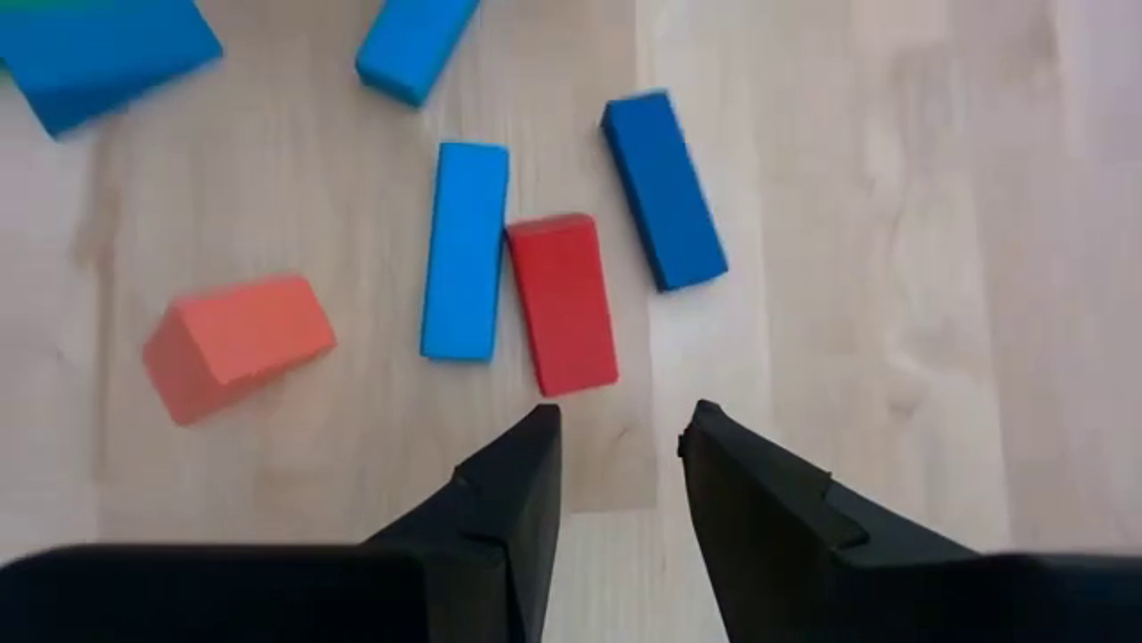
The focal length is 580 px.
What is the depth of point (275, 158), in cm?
20.8
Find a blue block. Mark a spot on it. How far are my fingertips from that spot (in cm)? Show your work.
Where the fingertips would meet: pixel (628, 424), depth ≈ 10.9 cm
Blue block: pixel (639, 124), depth ≈ 21.0 cm
Forward = object depth − fingertip depth = 21.0 − 10.9 = 10.1 cm
Right of the fingertips ≈ 1.4 cm
Down from the fingertips ≈ -9.2 cm
Straight-line distance = √(forward² + right² + down²) = √(10.1² + 1.4² + (-9.2)²) = 13.7 cm
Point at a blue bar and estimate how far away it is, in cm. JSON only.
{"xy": [418, 27], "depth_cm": 20.4}
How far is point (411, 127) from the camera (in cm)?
21.5
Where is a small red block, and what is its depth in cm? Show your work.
Location: (243, 331)
Opposite edges: (150, 378), (315, 295)
Size in pixels = √((315 − 150)² + (378 − 295)²) = 185 px
Physical size ≈ 5.9 cm
Distance = focal length × physical size ÷ size in pixels = 580 × 5.9 ÷ 185 = 18.5 cm
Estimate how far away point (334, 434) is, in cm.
20.0
